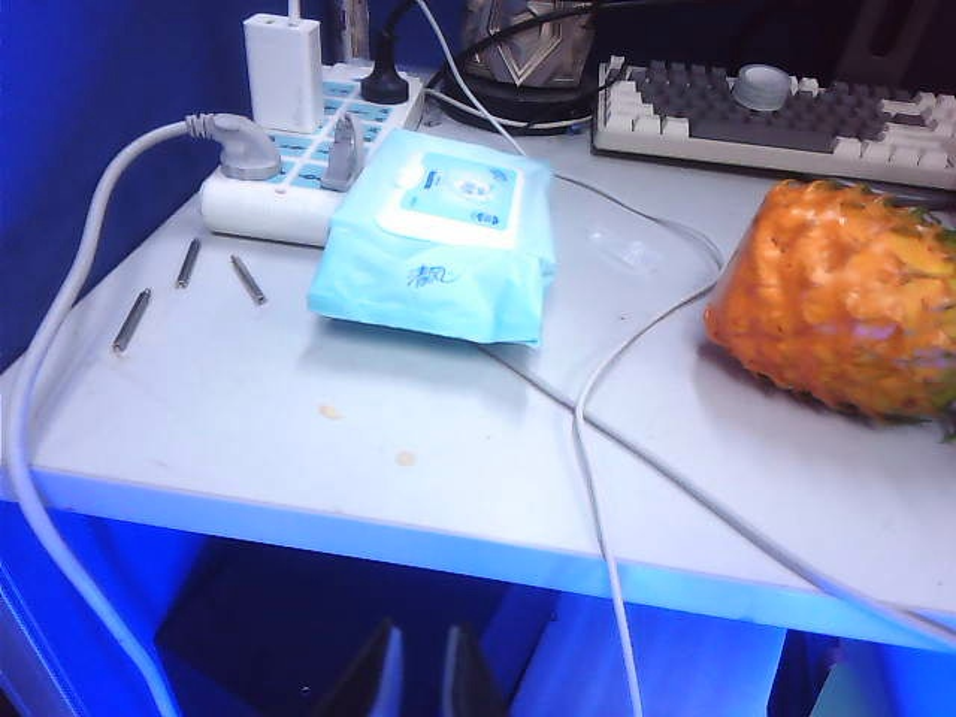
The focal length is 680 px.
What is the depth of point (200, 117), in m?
0.42
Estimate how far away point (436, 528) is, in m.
0.28
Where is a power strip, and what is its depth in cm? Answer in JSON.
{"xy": [286, 179], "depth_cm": 43.5}
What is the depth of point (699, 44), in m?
0.70
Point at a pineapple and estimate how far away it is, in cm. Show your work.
Location: (844, 306)
Edges: (814, 399), (892, 204)
Size in the image = sqrt((892 - 814)^2 + (399 - 204)^2) = 210 px
True size ≈ 9.9 cm
Depth = focal length * true size / size in the image = 680 * 9.9 / 210 = 32.1 cm
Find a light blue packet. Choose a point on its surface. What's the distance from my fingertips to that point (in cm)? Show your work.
Where the fingertips would meet: at (424, 632), depth ≈ 9.5 cm
Light blue packet: at (441, 241), depth ≈ 35.6 cm
Ahead = object depth - fingertip depth = 35.6 - 9.5 = 26.1 cm
Right of the fingertips ≈ -1.7 cm
Down from the fingertips ≈ -10.1 cm
Distance = sqrt(ahead^2 + right^2 + down^2) = sqrt(26.1^2 + (-1.7)^2 + (-10.1)^2) = 28.0 cm
